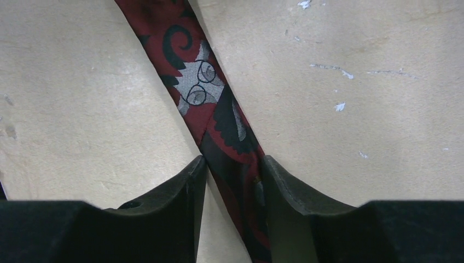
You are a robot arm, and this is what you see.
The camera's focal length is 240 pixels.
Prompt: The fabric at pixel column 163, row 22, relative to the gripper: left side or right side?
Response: Easy: left.

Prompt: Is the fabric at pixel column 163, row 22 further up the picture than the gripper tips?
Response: Yes.

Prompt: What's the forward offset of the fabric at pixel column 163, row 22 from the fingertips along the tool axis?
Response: I'd say 59mm.

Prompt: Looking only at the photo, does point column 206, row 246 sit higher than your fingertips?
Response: No.

